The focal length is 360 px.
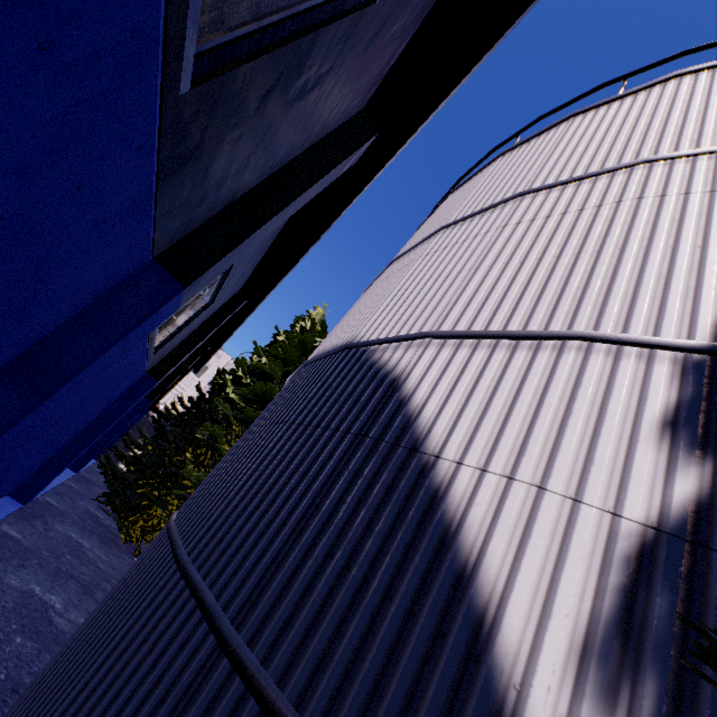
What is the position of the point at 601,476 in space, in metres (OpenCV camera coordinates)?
(1.42, 0.69, 2.10)

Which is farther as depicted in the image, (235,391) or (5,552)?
(235,391)

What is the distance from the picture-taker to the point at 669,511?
1870 mm

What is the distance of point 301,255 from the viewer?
11.3 metres

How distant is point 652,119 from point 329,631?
284 inches

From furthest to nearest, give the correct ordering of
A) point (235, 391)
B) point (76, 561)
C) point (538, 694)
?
point (235, 391) > point (76, 561) > point (538, 694)

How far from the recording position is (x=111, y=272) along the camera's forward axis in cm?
387

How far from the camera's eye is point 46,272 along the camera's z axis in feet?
9.53

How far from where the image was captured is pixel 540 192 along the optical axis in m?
5.11

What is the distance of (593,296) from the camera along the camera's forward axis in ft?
10.2

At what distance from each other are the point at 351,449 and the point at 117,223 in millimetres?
2873

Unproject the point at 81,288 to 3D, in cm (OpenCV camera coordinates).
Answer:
(-279, -70, 361)

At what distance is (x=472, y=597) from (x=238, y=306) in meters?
14.7

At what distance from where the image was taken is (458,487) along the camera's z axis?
2436 mm

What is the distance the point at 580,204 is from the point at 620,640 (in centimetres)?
441

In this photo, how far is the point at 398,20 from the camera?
457 centimetres

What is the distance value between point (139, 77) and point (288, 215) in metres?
4.46

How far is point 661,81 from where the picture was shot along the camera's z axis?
580cm

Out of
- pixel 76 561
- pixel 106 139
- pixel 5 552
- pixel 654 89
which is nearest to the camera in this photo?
pixel 106 139

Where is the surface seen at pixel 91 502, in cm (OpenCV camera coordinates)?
(-1216, 655, 1631)

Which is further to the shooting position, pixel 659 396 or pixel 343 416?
pixel 343 416

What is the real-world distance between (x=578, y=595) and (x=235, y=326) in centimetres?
1896

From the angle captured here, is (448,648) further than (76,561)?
No
